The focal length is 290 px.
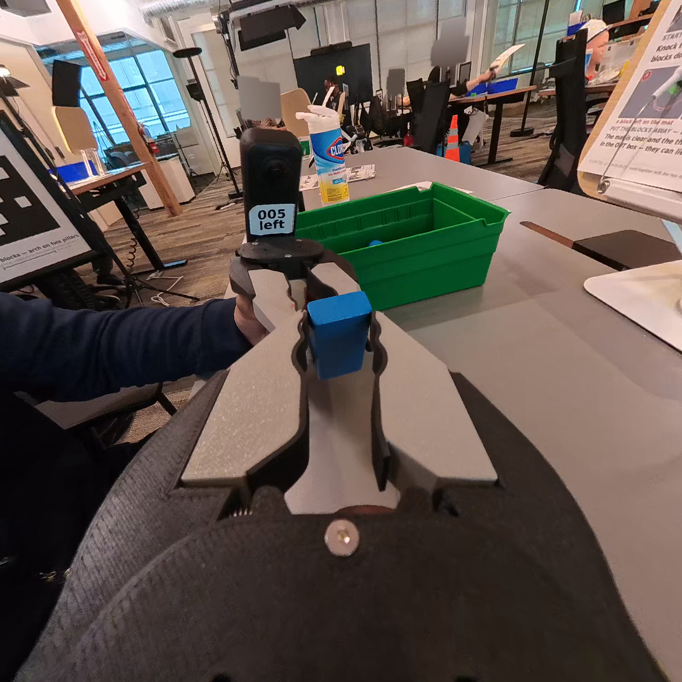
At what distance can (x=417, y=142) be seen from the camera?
7.128ft

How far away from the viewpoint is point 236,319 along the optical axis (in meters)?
0.289

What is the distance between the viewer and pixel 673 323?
0.298m

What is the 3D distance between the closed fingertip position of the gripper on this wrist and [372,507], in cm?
15.5

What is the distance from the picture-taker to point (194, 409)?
79 mm

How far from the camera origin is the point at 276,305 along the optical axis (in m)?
0.181

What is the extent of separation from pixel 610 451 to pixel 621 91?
0.357m

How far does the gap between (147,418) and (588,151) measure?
1671 mm

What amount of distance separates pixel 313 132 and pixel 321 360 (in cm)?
79.4

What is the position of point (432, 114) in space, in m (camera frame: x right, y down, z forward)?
(0.624, -1.548, 1.959)

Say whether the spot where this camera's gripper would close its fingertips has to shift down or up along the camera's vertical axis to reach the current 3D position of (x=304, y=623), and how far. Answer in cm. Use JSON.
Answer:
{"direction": "down", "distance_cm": 5.4}

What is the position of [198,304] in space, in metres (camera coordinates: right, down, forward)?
(-1.068, -0.275, 2.138)

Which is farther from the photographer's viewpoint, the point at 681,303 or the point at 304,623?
the point at 681,303

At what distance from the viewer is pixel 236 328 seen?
32.5 cm

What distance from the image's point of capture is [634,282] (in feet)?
1.178

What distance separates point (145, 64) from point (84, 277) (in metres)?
4.841

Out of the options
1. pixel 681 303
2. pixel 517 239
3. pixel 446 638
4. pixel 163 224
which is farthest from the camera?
pixel 163 224

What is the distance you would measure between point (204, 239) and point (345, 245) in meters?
3.421

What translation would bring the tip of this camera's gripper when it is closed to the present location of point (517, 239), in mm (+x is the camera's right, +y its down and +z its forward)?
(313, -166, 355)

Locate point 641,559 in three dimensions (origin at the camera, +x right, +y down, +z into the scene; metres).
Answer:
(0.179, 0.130, 0.170)

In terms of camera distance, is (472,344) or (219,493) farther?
(472,344)

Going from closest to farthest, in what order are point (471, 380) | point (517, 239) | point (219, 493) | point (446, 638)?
point (446, 638) → point (219, 493) → point (471, 380) → point (517, 239)

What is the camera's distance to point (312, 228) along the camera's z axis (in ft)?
1.662

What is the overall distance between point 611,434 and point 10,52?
21.163 feet

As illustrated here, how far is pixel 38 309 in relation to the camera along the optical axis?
1.080 ft

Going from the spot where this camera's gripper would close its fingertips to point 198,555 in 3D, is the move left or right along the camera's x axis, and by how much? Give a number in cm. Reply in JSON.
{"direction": "left", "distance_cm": 2.3}
